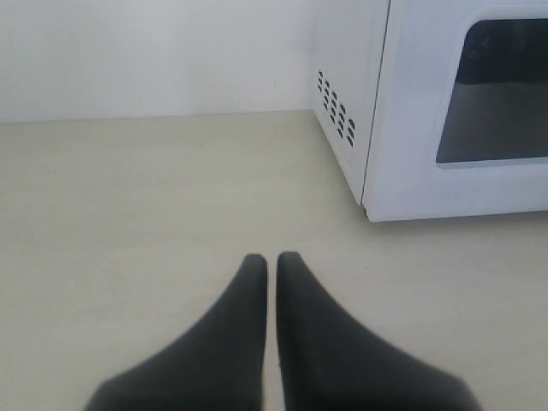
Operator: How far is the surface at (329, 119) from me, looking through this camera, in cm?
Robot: Approx. 54.0 cm.
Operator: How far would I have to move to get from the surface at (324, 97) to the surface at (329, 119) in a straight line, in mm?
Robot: Approx. 39 mm.
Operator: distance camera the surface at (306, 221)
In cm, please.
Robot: Approx. 43.9 cm.
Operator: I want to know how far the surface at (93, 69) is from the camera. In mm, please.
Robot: Approx. 584 mm.
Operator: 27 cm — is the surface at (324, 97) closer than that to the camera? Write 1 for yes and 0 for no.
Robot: 0
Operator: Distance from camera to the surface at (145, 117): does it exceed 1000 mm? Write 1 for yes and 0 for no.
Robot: 0
